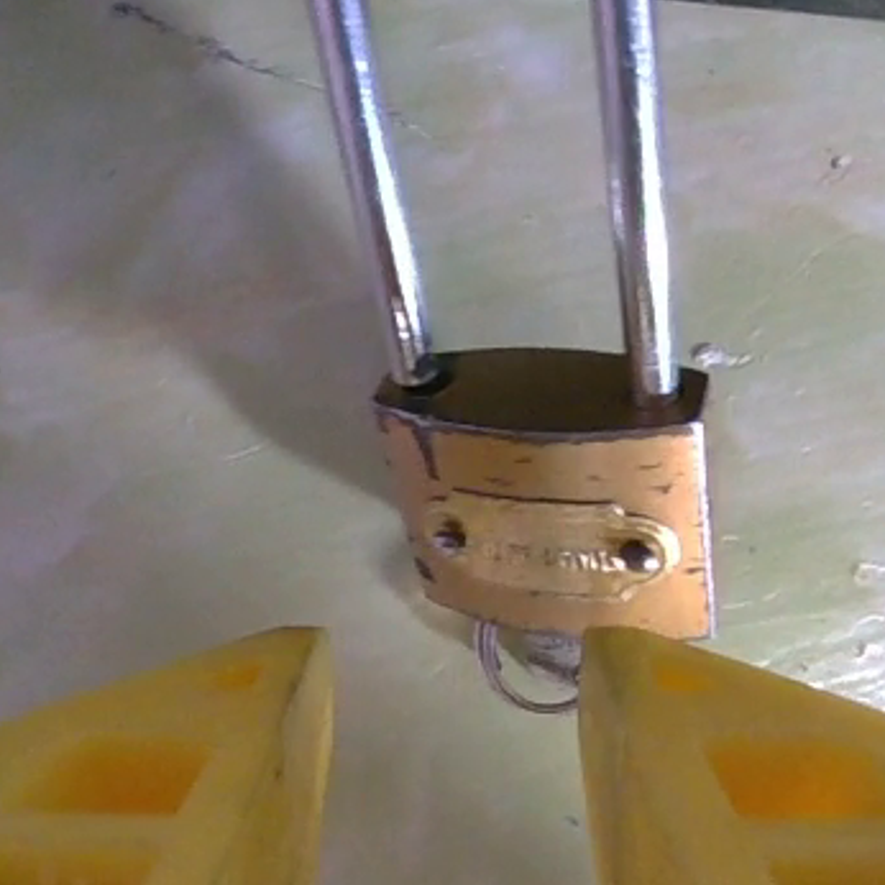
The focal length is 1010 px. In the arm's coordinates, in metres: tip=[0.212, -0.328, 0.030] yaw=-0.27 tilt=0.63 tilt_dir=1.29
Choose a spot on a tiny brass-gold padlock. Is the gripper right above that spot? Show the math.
Tiny brass-gold padlock: at (551, 507)
Where the gripper would land: (454, 610)
Offset right in the picture: about 0.008 m
Offset up in the picture: about 0.011 m
Picture right, in the arm's axes = (cos(yaw), sin(yaw)) = (cos(-0.27), sin(-0.27)) = (0.964, -0.267)
Picture up, in the arm's axes = (-sin(yaw), cos(yaw)) = (0.267, 0.964)
Move = offset right * picture right + offset up * picture up = 0.008 * (0.964, -0.267) + 0.011 * (0.267, 0.964) = (0.011, 0.008) m
Target = tip + move = (0.212, -0.328) + (0.011, 0.008) = (0.223, -0.320) m
Distance to move = sqrt(0.011^2 + 0.008^2) = 0.014 m
Lined up (within 0.02 m)? 0.014 < 0.02, so yes
